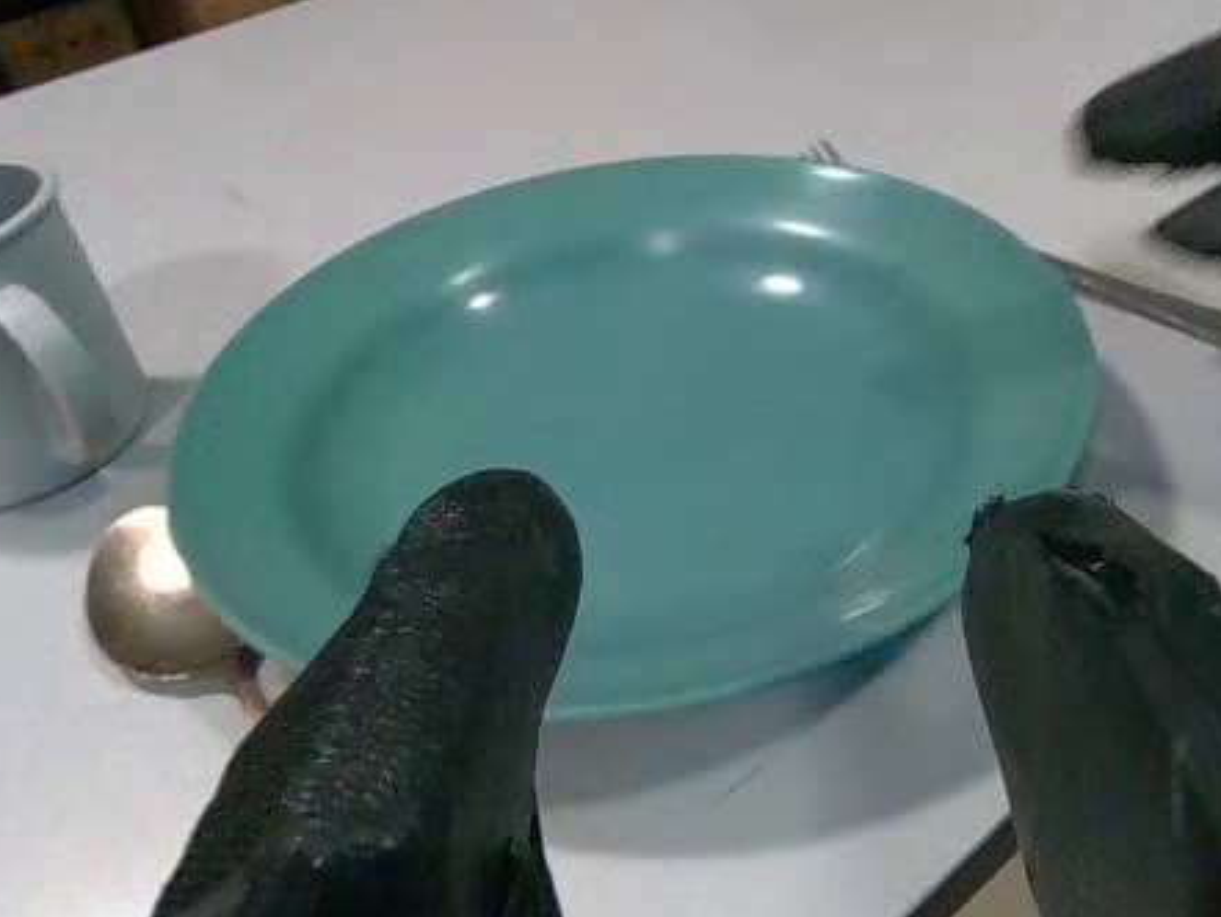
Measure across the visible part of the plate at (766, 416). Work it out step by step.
True size ≈ 22.0 cm
Edges: (171, 502), (1096, 370)
Size in the image = sqrt((1096 - 171)^2 + (502 - 370)^2) = 934 px
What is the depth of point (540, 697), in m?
0.086
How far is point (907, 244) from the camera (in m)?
0.324
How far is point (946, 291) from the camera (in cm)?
30.9
